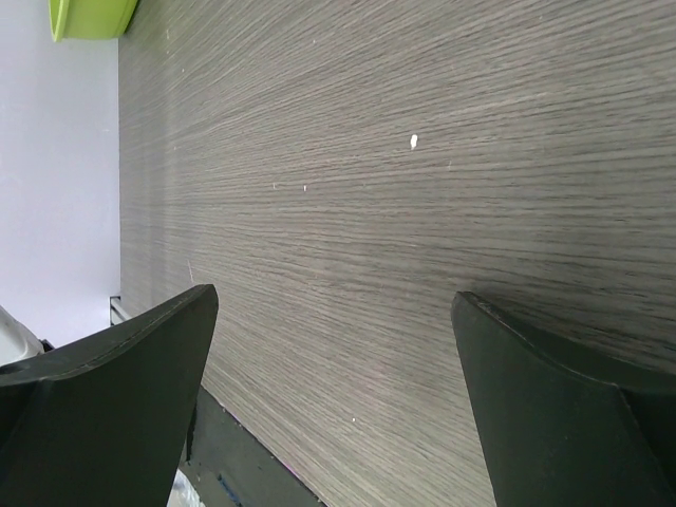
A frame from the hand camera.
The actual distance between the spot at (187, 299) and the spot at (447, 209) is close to 97 millimeters.
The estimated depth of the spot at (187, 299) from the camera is 129 millimeters.
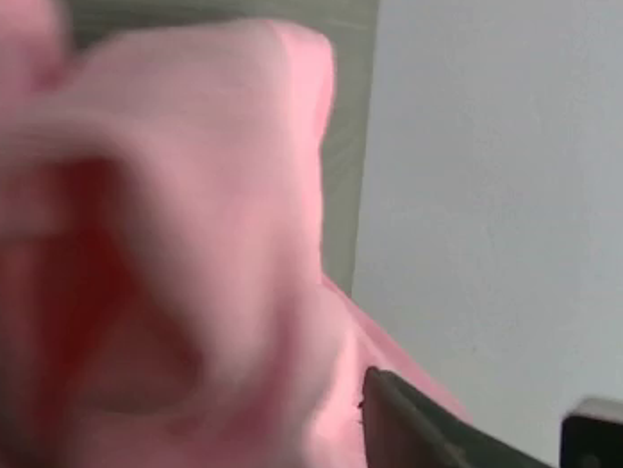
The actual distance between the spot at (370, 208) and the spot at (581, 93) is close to 214 millimeters.
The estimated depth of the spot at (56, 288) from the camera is 98 millimeters.
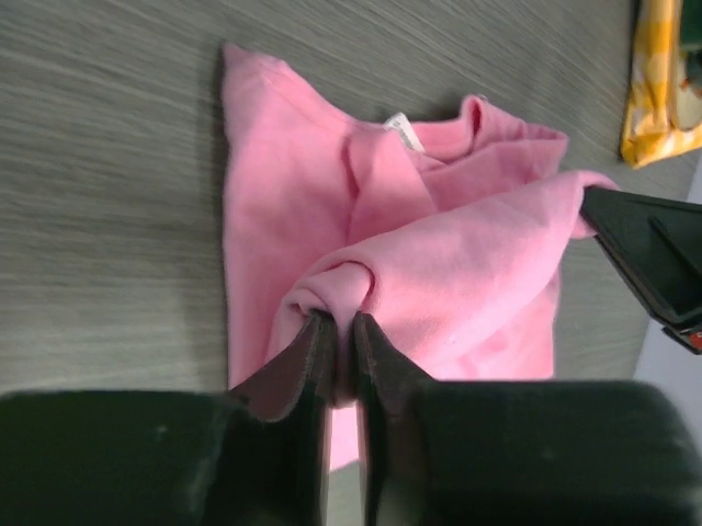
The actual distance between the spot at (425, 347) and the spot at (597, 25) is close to 343 millimeters.
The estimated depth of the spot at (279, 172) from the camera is 194 millimeters.
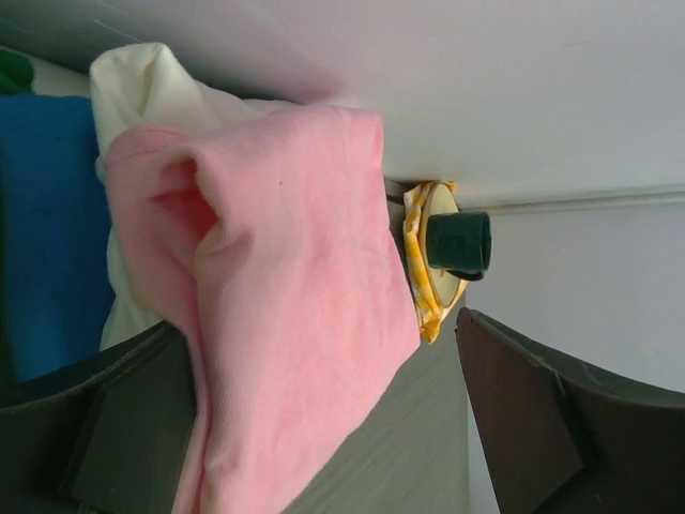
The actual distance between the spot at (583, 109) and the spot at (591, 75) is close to 71 millimeters.
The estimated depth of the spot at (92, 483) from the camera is 72 millimeters.
